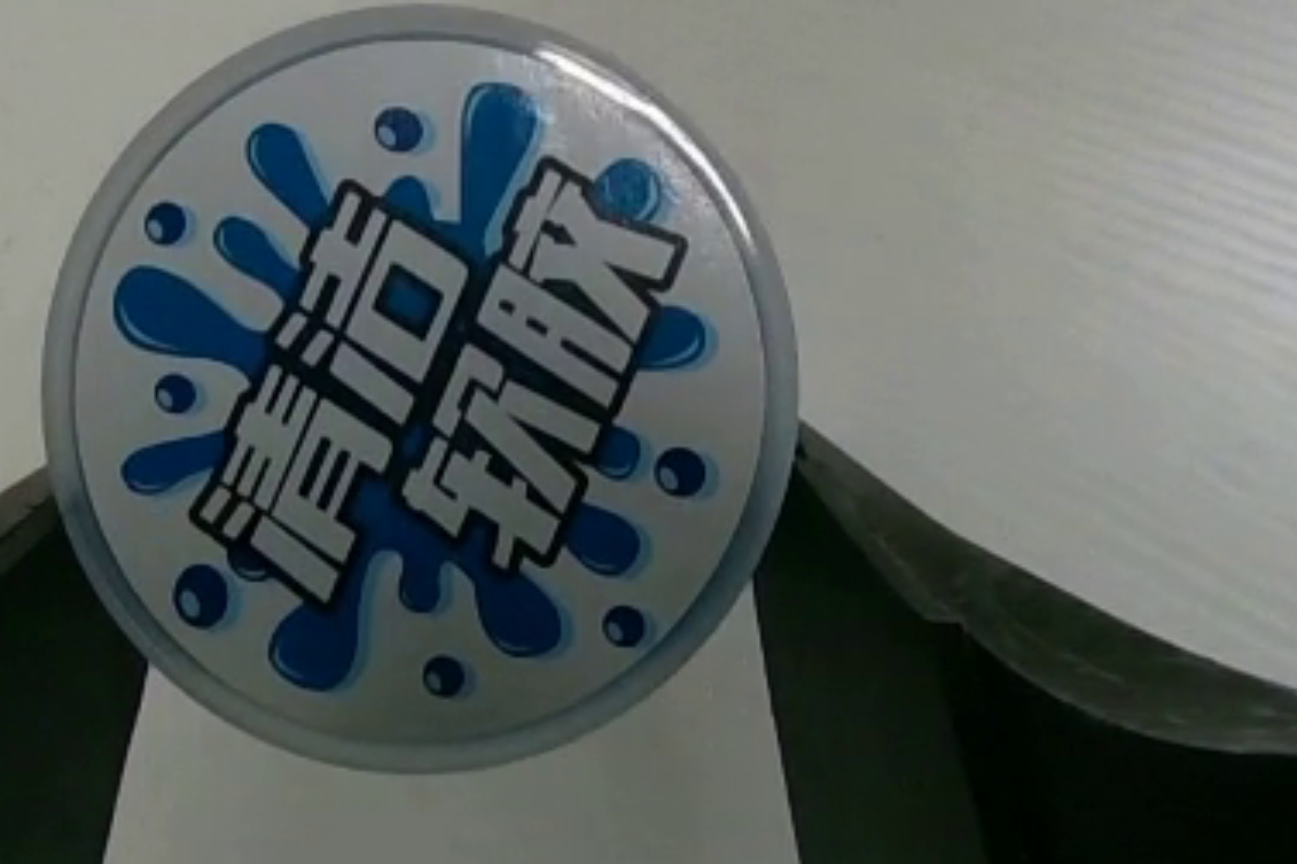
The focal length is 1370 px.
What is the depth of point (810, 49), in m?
0.21
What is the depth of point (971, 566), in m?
0.10
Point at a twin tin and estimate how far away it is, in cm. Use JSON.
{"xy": [417, 383], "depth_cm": 11.2}
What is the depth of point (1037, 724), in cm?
6.9
